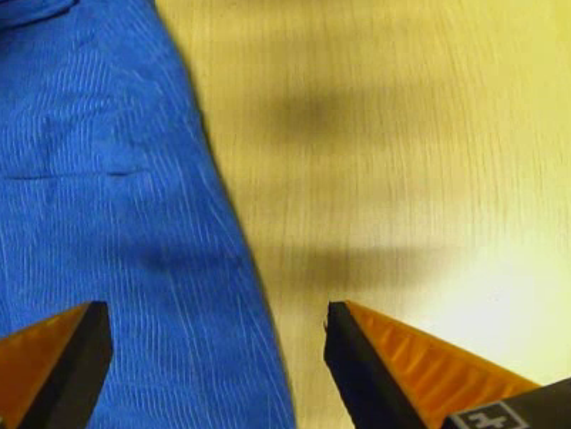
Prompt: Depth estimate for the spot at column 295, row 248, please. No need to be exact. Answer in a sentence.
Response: The spot at column 295, row 248 lies at roughly 24 cm from the camera.

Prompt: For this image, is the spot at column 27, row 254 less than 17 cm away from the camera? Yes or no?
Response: no

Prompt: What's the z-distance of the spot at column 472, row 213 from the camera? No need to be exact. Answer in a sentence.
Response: The camera is separated from the spot at column 472, row 213 by 22 cm.

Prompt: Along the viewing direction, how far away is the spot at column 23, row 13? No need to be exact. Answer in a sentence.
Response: The spot at column 23, row 13 lies at roughly 25 cm from the camera.

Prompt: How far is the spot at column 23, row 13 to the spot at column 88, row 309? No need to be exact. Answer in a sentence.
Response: distance from the spot at column 23, row 13 to the spot at column 88, row 309 is roughly 25 cm

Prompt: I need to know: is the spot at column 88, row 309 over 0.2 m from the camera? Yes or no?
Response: no

